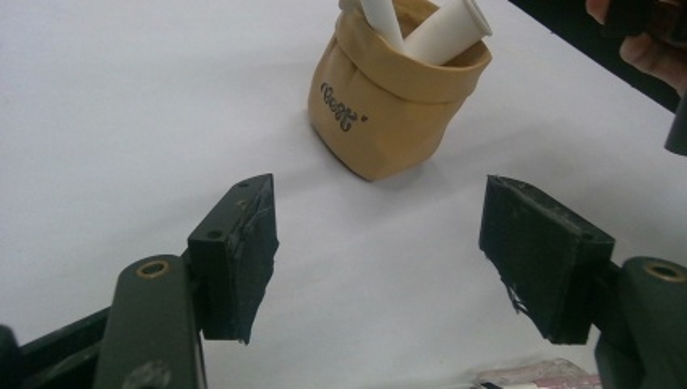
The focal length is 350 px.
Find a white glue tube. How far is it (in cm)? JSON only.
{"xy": [456, 28], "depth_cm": 16.6}
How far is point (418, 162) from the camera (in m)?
0.208
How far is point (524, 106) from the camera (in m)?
0.318
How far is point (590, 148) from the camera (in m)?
0.299
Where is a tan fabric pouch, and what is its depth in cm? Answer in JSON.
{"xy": [384, 99], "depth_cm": 16.4}
